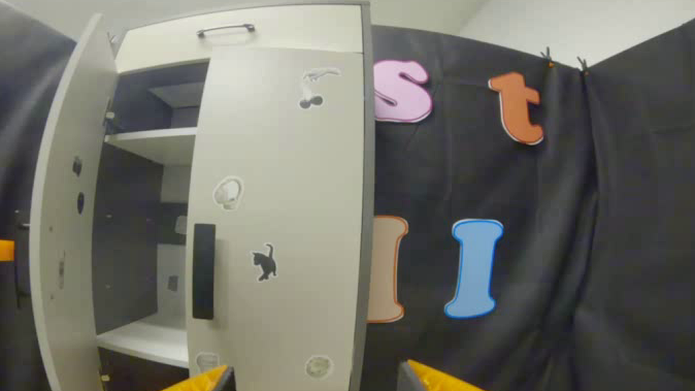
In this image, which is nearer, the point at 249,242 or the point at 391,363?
the point at 249,242

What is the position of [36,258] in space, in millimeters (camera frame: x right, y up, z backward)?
(-459, -89, -320)

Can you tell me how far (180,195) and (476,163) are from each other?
2.707 feet

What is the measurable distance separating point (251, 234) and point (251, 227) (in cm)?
1.2

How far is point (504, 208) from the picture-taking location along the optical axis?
2.964ft

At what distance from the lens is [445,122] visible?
3.019 ft

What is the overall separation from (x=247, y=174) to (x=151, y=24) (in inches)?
19.93

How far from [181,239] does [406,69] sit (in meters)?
0.85

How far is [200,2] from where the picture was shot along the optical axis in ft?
6.25

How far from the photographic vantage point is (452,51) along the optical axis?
971 mm

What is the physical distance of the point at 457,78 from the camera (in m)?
0.95

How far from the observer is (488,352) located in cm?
85.4

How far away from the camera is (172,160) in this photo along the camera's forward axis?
0.73 metres

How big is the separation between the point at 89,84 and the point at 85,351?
56.2 centimetres

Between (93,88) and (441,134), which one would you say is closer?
(93,88)

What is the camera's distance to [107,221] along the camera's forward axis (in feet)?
1.76

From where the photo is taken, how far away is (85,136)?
1.442 feet

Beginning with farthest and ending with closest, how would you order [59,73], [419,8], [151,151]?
[419,8] → [59,73] → [151,151]

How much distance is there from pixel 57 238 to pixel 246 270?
0.33m

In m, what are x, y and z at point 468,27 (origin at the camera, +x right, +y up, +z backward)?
(1.028, 1.598, -2.291)

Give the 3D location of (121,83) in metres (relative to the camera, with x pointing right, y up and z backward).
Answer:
(-0.454, 0.284, -0.532)

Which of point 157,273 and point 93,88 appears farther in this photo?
point 157,273

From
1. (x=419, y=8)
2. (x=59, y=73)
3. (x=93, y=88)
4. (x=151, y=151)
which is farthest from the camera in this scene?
(x=419, y=8)
